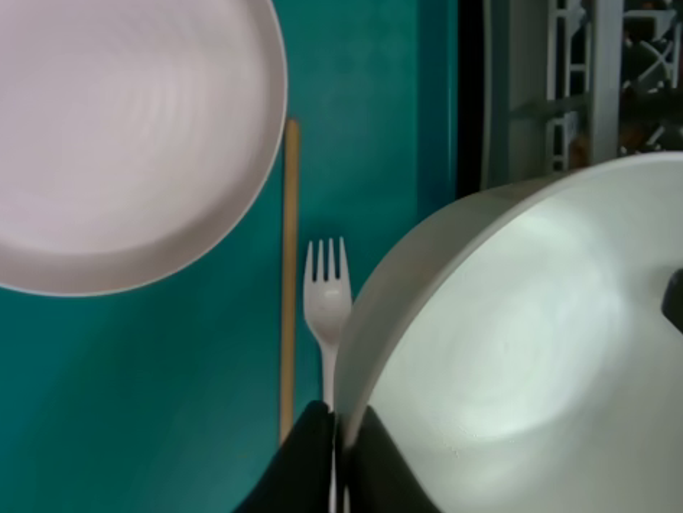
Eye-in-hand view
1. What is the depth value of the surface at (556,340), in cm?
13.6
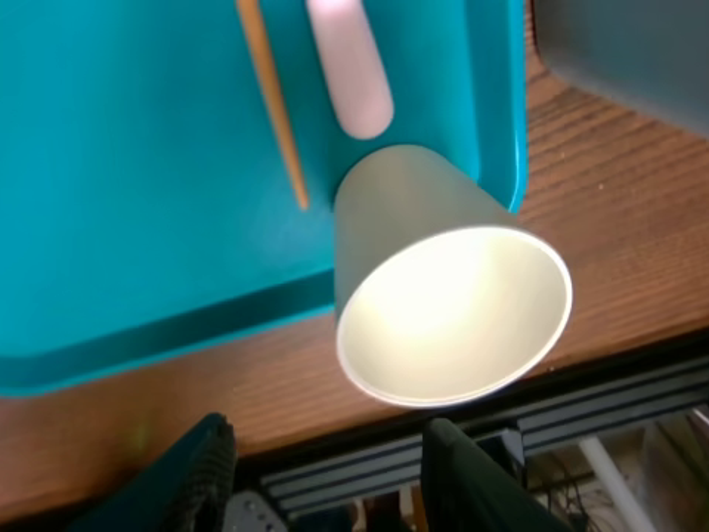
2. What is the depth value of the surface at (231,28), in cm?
16.7
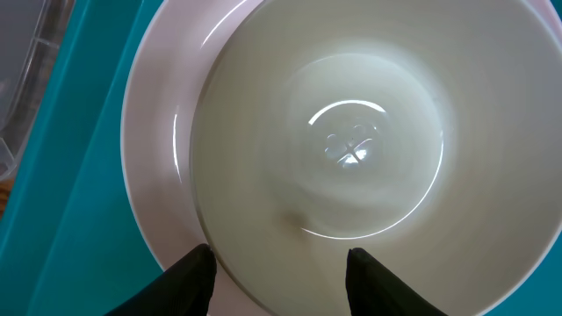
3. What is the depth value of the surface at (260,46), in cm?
12.1
